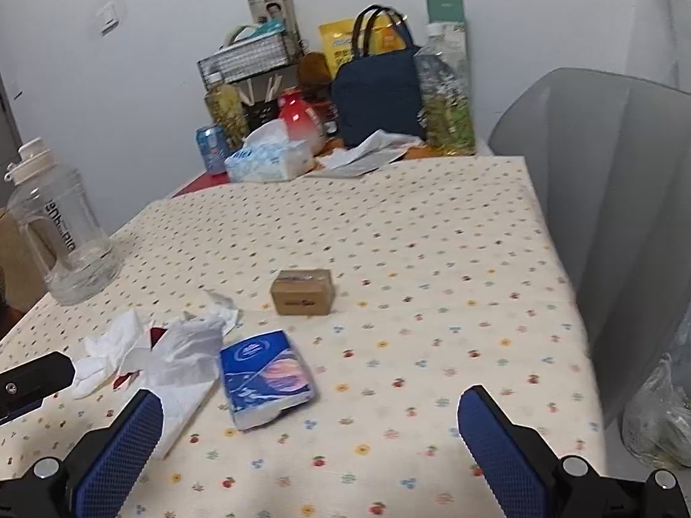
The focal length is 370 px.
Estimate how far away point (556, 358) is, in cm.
21.0
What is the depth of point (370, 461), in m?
0.191
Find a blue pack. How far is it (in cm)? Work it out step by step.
Pixel: (266, 377)
Opposite edges: (225, 393), (305, 363)
Apparent size = sqrt((305 - 225)^2 + (393 - 363)^2) = 85 px
Real size ≈ 5.7 cm
Distance = focal length * real size / apparent size = 370 * 5.7 / 85 = 24.8 cm
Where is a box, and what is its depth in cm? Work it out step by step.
Pixel: (302, 292)
Opposite edges: (302, 269), (303, 315)
Apparent size = sqrt((303 - 302)^2 + (315 - 269)^2) = 46 px
Real size ≈ 3.9 cm
Distance = focal length * real size / apparent size = 370 * 3.9 / 46 = 31.4 cm
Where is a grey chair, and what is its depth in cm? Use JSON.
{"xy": [612, 207], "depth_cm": 44.0}
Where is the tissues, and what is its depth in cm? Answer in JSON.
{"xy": [180, 353], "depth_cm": 24.1}
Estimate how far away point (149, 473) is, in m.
0.209
